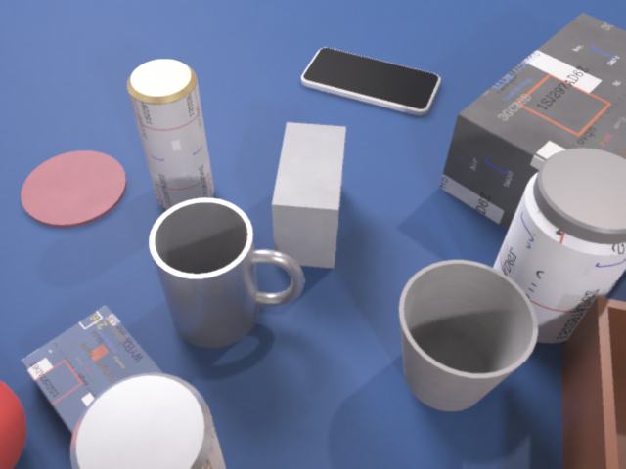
The distance from the jar located at (568, 237) to the mug located at (225, 291) is 22.9 cm.
Relative to the camera, the block located at (309, 193) sits at a depth of 48.2 cm.
Seen from the camera, the jar located at (568, 237) lies at a depth of 39.7 cm.
